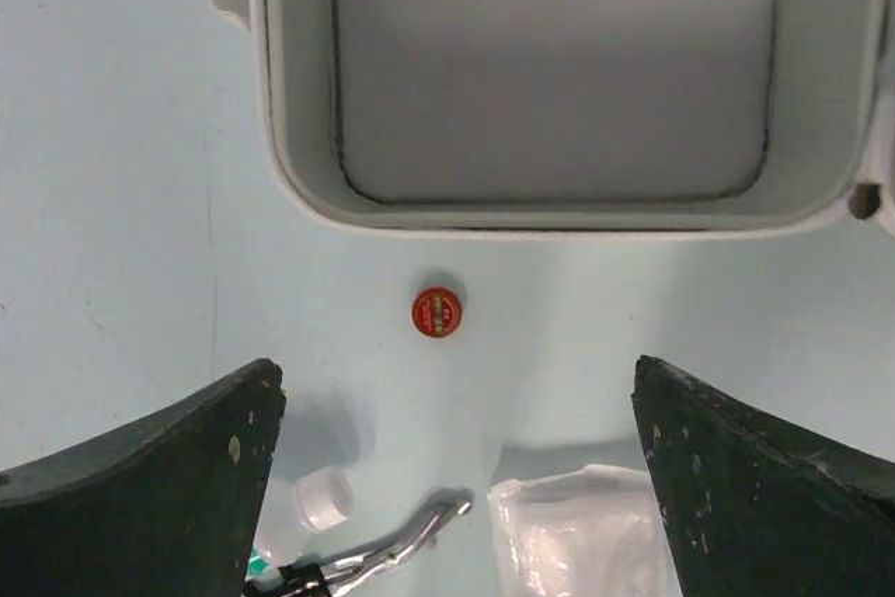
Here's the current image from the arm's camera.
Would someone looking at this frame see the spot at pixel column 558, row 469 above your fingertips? No.
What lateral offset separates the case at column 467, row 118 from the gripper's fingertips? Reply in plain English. The left/right displacement of the case relative to the tool tip is 0.005 m right.
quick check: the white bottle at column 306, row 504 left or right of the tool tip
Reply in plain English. For alignment with the white bottle at column 306, row 504, the direction of travel is left.
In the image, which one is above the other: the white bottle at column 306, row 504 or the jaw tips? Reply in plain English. The jaw tips appear above the white bottle at column 306, row 504 in the image.
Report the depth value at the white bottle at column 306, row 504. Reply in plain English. Measured from the camera, the white bottle at column 306, row 504 is 0.304 m away.
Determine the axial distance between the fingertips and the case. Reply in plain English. The approach-axis offset between the TCP and the case is 0.176 m.
